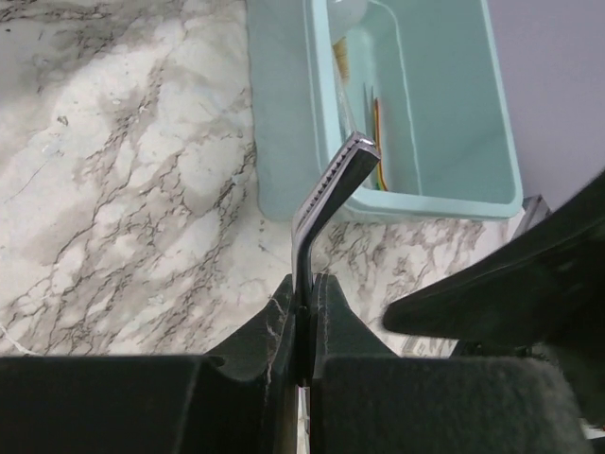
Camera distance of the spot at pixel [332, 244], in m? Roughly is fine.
0.41 m
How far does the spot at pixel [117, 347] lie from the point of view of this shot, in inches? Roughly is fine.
12 in
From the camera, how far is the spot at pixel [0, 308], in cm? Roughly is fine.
26 cm
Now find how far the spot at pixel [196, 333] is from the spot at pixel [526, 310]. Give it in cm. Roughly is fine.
24 cm
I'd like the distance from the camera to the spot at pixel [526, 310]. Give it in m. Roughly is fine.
0.16 m
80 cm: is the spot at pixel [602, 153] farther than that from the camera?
no
